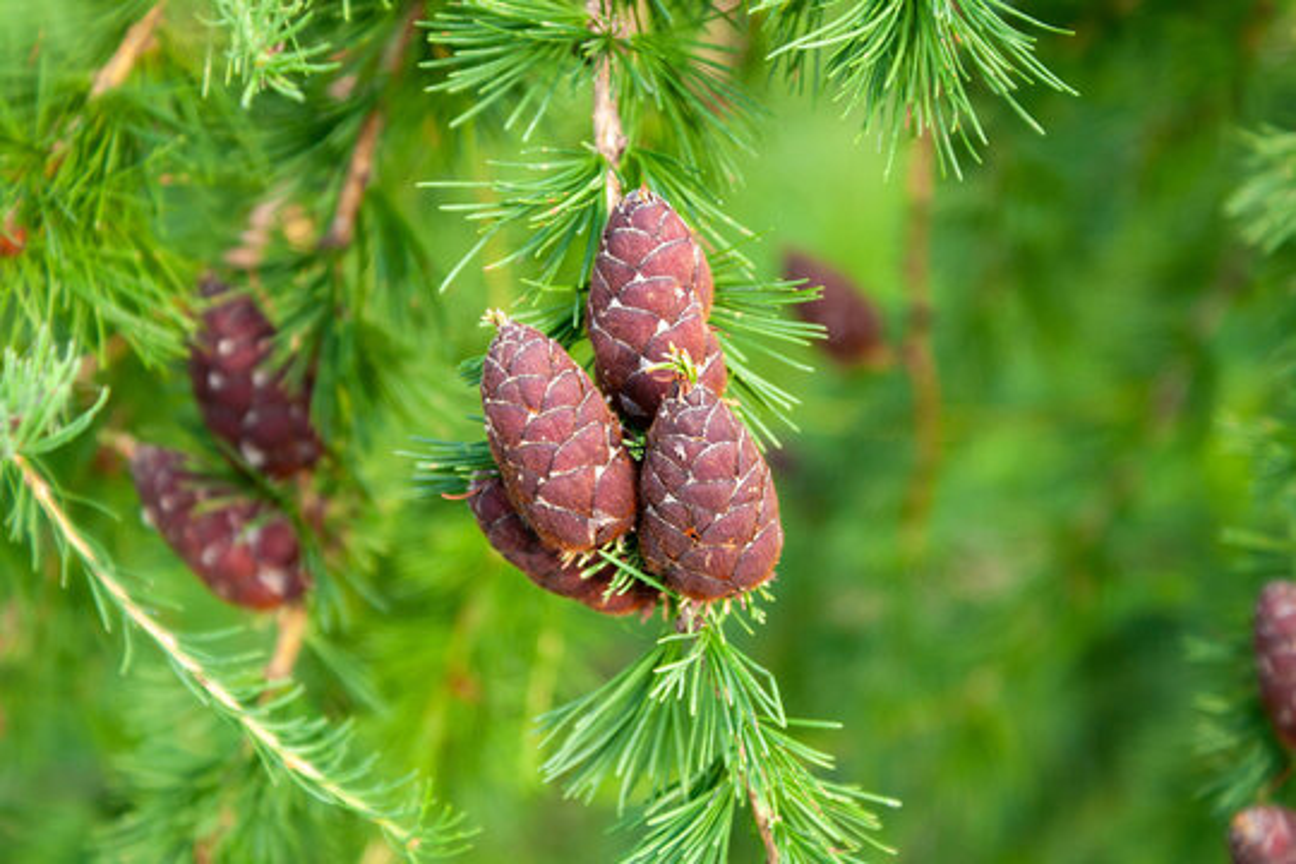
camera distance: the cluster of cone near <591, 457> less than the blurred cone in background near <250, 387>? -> Yep
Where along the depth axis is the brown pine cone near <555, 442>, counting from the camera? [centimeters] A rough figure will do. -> 22
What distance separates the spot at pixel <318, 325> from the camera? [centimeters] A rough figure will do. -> 28
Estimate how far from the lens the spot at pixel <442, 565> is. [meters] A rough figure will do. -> 0.36
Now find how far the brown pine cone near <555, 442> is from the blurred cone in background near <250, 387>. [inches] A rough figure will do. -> 3
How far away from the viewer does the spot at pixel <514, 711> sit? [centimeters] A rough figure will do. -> 36
